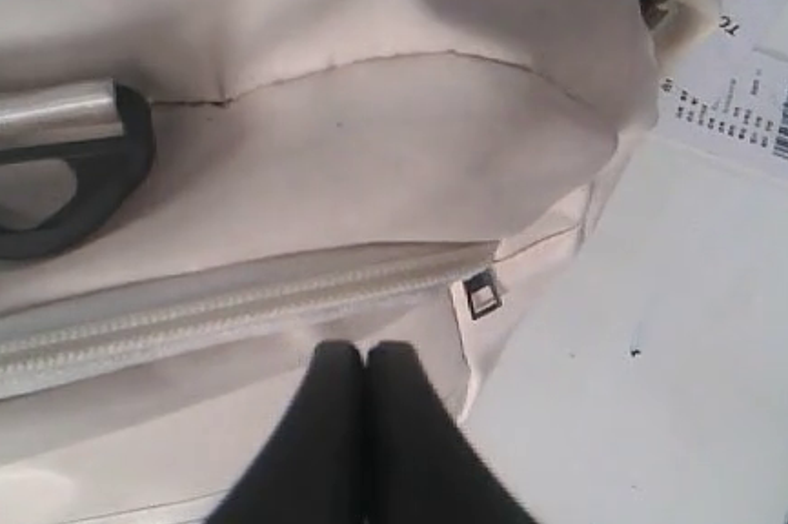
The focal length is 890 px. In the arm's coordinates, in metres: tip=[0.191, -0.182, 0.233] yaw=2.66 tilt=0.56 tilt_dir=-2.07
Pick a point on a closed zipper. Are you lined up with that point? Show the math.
Closed zipper: pixel (139, 335)
Spot straight below the gripper: (346, 373)
Offset right in the picture ≈ -0.042 m
Offset up in the picture ≈ 0.010 m
Picture right, in the arm's axes = (cos(yaw), sin(yaw)) = (cos(2.66), sin(2.66)) = (-0.886, 0.463)
Picture up, in the arm's axes = (-sin(yaw), cos(yaw)) = (-0.463, -0.886)
Move = offset right · picture right + offset up · picture up = -0.042 · (-0.886, 0.463) + 0.010 · (-0.463, -0.886) = (0.033, -0.028) m
Goal = tip + move = (0.191, -0.182) + (0.033, -0.028) = (0.224, -0.210) m
Length of the move = √(0.033² + (-0.028)²) = 0.043 m
Lined up (within 0.02 m)? 0.043 ≥ 0.02, so no
